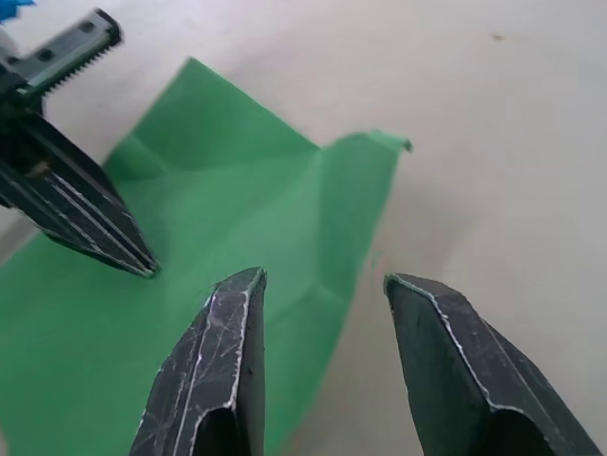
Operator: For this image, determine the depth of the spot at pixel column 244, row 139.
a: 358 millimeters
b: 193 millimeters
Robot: b
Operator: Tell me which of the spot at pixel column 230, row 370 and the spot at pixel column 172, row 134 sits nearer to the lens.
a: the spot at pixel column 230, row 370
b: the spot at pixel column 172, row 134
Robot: a
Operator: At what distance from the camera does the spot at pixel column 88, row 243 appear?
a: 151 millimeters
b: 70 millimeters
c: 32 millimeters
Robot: a
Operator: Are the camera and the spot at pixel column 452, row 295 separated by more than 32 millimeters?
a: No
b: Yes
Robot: b
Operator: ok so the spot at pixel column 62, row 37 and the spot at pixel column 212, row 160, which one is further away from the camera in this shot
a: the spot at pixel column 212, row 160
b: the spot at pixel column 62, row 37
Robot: a
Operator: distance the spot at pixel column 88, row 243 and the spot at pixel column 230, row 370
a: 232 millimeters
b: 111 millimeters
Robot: b
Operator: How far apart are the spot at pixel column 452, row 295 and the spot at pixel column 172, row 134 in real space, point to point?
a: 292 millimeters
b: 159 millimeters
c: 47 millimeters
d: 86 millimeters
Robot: b
